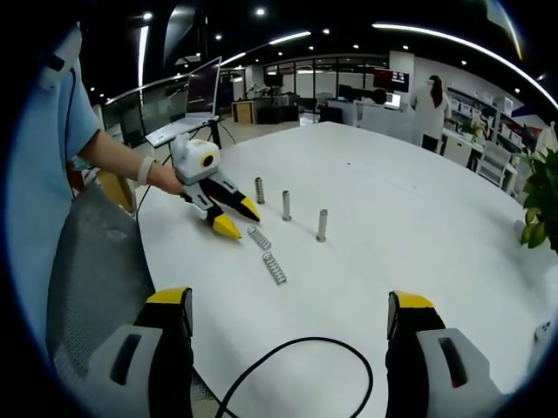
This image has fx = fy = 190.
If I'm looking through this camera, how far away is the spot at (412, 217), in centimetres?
33.4 centimetres.

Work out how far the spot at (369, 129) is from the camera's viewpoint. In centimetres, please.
Around 106.0 centimetres.

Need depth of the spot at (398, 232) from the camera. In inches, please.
12.0 inches, roughly.

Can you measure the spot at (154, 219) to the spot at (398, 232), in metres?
Straight line: 0.528 metres.

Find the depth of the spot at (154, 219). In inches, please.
Close to 14.2 inches.

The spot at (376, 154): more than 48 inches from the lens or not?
no

